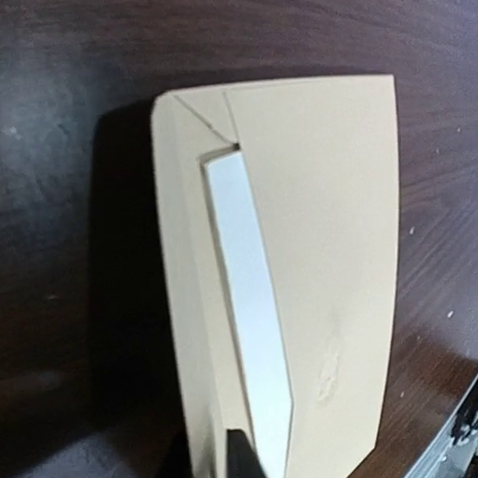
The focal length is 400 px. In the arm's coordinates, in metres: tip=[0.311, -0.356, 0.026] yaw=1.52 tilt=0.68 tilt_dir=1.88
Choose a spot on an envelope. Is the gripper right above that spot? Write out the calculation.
Envelope: at (277, 187)
Spot straight below the gripper: (168, 407)
Offset right in the picture ~ 0.038 m
Offset up in the picture ~ 0.063 m
Picture right, in the arm's axes = (cos(yaw), sin(yaw)) = (cos(1.52), sin(1.52)) = (0.051, 0.999)
Picture up, in the arm's axes = (-sin(yaw), cos(yaw)) = (-0.999, 0.051)
Move = offset right * picture right + offset up * picture up = 0.038 * (0.051, 0.999) + 0.063 * (-0.999, 0.051) = (-0.061, 0.041) m
Goal = tip + move = (0.311, -0.356) + (-0.061, 0.041) = (0.250, -0.315) m
Length of the move = sqrt((-0.061)**2 + 0.041**2) = 0.073 m
Lined up (within 0.02 m)? 0.073 >= 0.02, so no
